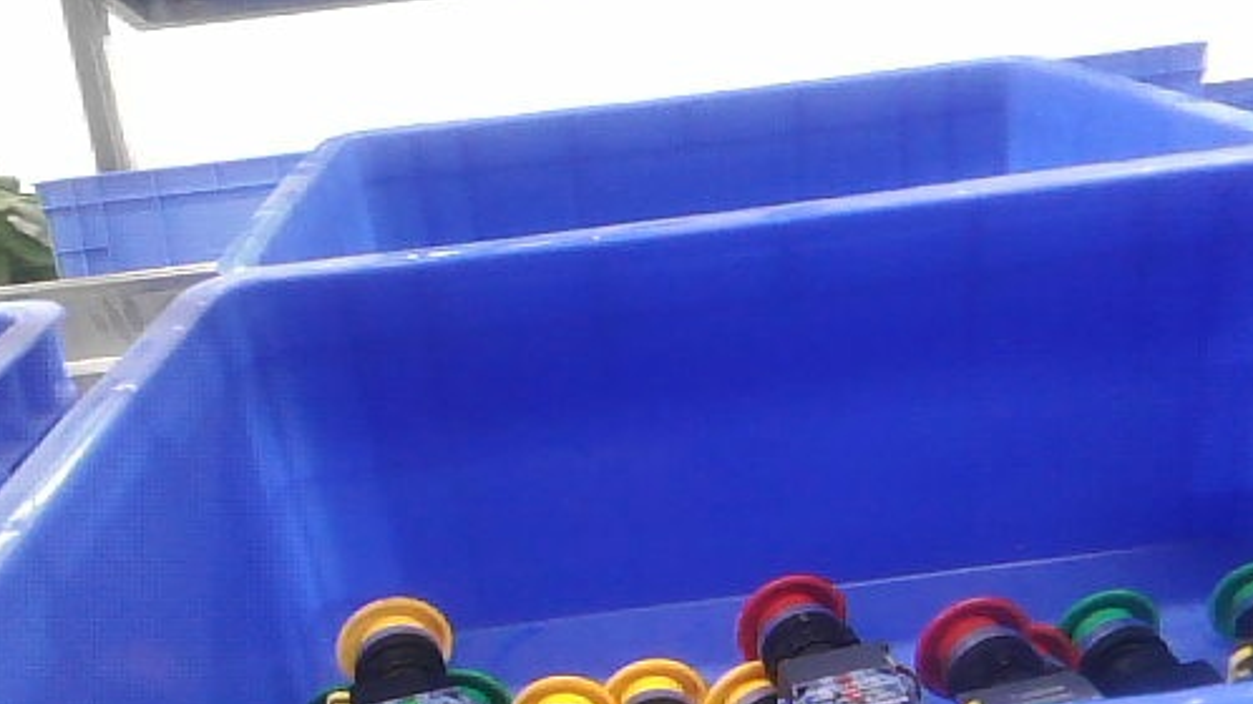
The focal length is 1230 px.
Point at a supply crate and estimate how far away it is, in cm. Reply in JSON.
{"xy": [423, 187], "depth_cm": 74.8}
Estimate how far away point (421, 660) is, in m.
0.395
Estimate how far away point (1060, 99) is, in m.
0.675
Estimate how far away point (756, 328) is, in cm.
46.2
